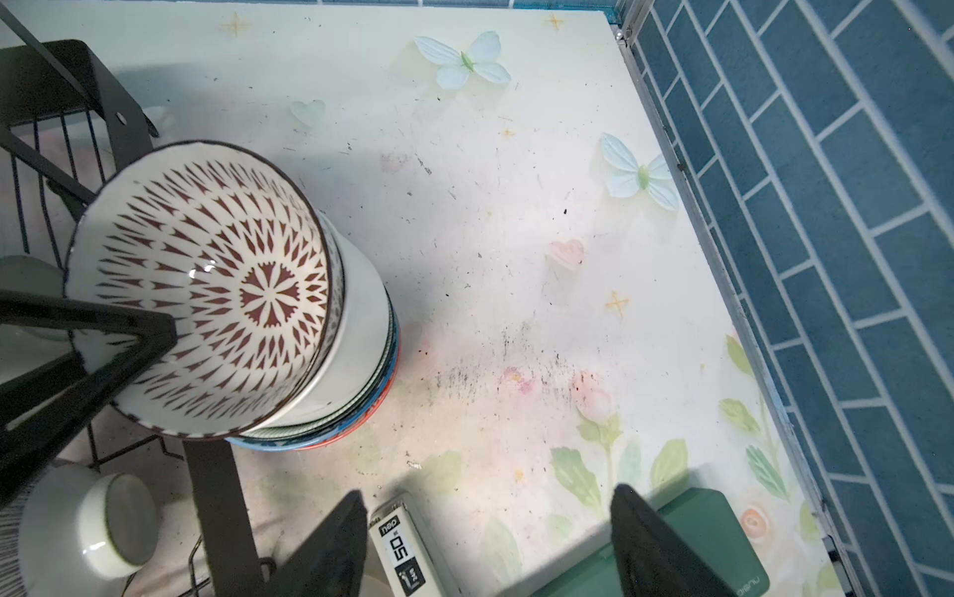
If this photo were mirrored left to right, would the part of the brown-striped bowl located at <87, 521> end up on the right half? yes
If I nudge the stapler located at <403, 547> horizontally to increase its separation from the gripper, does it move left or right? left
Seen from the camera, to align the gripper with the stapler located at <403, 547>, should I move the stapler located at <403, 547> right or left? right
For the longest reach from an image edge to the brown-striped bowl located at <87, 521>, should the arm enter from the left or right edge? right
